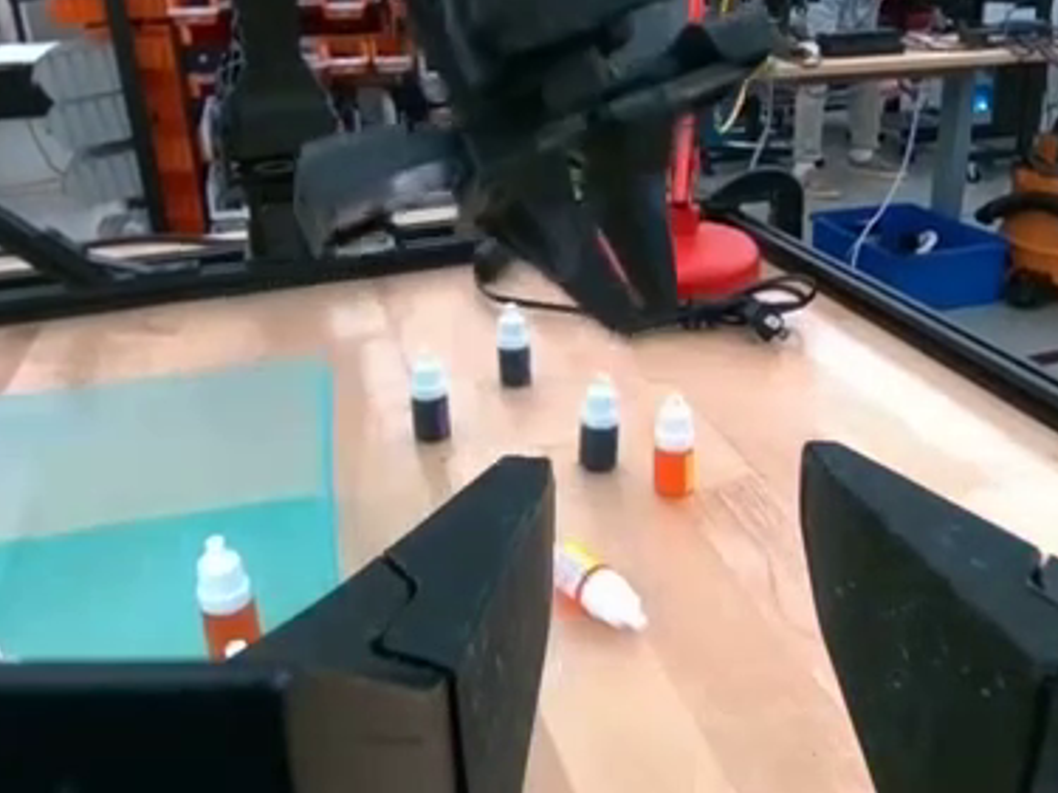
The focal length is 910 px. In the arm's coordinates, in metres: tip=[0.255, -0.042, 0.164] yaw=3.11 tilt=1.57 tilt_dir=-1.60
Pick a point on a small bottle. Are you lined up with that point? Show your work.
Small bottle: pixel (591, 582)
Where the gripper would land if lowered straight down: below the image
Gap right in the image ≈ -0.018 m
Gap up in the image ≈ 0.198 m
Image right, in the arm's axes = (cos(yaw), sin(yaw)) = (cos(3.11), sin(3.11)) = (-1.000, 0.032)
Image up, in the arm's axes = (-sin(yaw), cos(yaw)) = (-0.032, -1.000)
Move = gap right × image right + gap up × image up = -0.018 × (-1.000, 0.032) + 0.198 × (-0.032, -1.000) = (0.012, -0.199) m
Goal = tip + move = (0.255, -0.042) + (0.012, -0.199) = (0.267, -0.241) m
Distance to move = √(0.012² + (-0.199)²) = 0.199 m
Lined up (within 0.02 m)? 0.199 ≥ 0.02, so no
